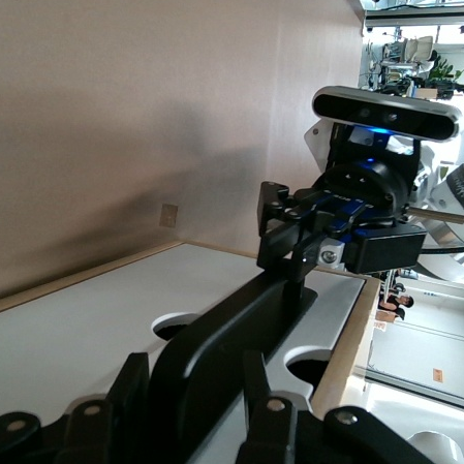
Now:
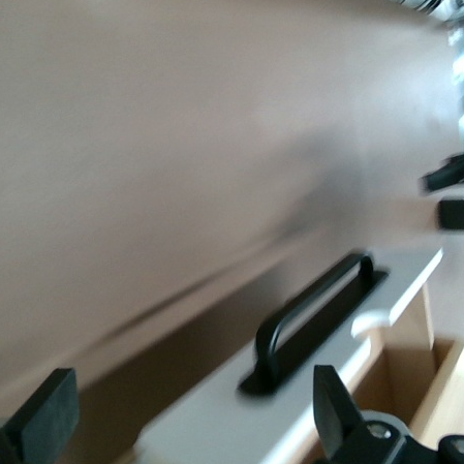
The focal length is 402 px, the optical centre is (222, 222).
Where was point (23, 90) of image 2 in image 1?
out of view
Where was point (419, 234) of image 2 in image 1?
hidden
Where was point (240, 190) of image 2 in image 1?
[129, 21]
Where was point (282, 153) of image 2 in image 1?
[194, 15]
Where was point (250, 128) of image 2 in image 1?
out of view
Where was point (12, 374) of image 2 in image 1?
out of view
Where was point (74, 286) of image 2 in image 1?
out of view
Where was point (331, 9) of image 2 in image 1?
out of view
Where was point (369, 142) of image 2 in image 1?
[281, 77]
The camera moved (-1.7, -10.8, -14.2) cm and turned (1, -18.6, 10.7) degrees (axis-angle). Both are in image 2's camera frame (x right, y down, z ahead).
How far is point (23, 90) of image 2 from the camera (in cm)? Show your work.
In image 1: out of view, so can't triangulate
Depth ~ 28.9 cm
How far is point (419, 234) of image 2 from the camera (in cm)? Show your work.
In image 1: hidden, so can't triangulate
Depth ~ 94.3 cm
